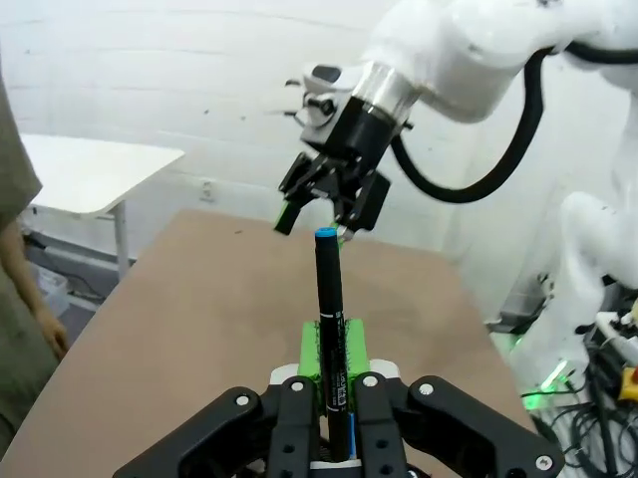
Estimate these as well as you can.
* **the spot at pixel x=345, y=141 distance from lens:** 352 millimeters
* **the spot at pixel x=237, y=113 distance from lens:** 1591 millimeters
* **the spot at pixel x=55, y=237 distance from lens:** 1940 millimeters
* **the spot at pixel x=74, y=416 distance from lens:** 279 millimeters
